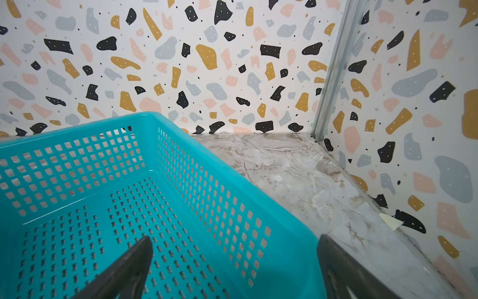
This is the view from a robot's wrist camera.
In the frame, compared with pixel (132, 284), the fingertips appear higher.
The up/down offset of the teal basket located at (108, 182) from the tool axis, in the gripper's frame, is 0.09 metres down.
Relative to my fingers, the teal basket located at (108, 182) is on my left.
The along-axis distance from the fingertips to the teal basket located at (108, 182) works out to 0.18 metres.
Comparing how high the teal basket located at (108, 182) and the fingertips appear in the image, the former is higher.
